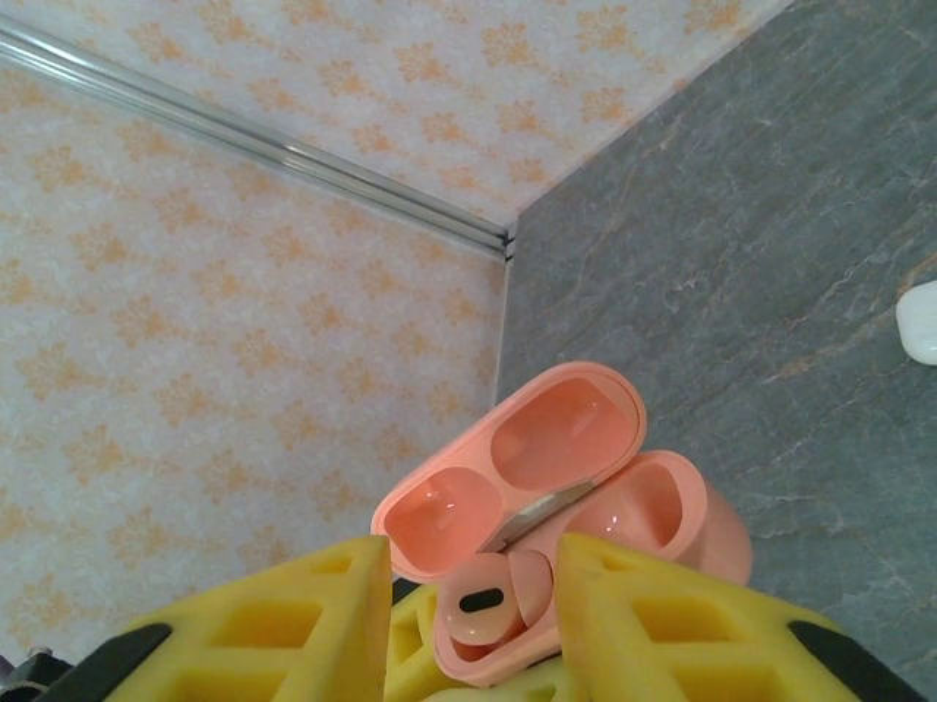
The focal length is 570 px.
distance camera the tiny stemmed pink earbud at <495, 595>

About 103 mm.

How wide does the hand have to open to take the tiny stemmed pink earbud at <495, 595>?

About 16 mm.

